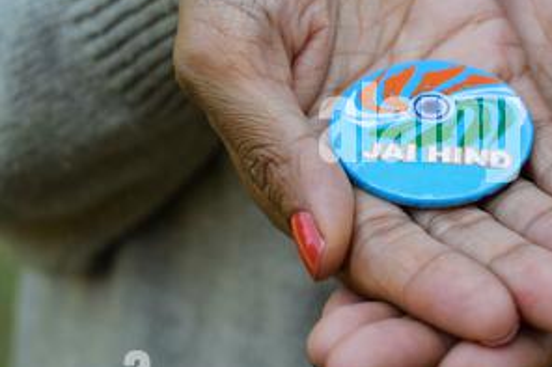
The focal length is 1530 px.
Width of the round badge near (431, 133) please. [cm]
5.2cm

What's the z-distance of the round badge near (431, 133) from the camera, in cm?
39.6cm

